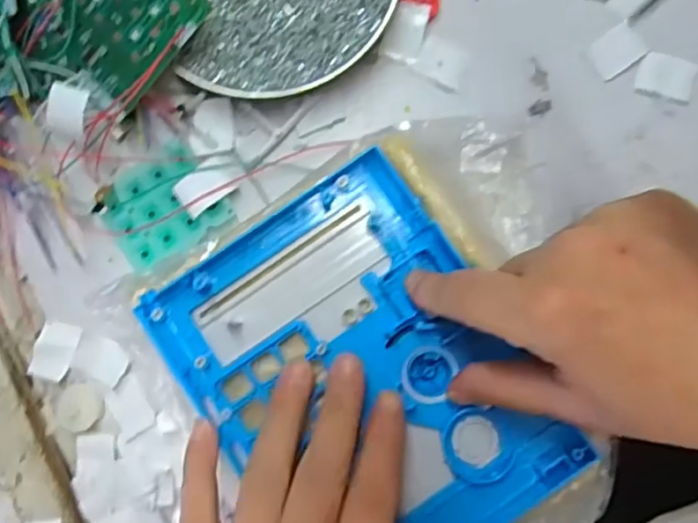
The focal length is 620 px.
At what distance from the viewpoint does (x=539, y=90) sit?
1.037ft

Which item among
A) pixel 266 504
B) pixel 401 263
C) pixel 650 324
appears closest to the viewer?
pixel 650 324

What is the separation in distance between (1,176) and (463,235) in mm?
225

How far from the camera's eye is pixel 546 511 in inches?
10.79

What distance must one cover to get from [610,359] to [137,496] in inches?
9.05

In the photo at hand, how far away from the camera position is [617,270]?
0.669 ft

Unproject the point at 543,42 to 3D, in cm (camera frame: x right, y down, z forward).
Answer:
(10.0, -11.3, 31.7)

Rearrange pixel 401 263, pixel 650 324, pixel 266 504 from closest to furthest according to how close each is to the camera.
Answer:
pixel 650 324 → pixel 266 504 → pixel 401 263

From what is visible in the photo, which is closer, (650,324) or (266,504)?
(650,324)

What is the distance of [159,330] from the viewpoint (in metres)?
0.27

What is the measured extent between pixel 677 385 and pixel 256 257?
17.2cm

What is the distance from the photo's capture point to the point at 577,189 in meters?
0.31

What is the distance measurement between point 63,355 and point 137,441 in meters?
0.06

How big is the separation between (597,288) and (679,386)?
1.50 inches

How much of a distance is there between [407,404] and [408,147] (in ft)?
0.38

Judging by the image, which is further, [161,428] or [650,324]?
[161,428]

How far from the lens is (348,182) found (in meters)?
0.28

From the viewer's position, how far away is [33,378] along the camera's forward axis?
31.6 cm

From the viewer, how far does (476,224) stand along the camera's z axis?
0.31 meters

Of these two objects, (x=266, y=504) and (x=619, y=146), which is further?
(x=619, y=146)

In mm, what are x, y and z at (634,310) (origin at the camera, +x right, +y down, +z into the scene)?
(88, 14, 200)

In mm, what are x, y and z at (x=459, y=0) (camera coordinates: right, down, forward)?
(57, -136, 316)

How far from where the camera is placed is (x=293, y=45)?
311 millimetres
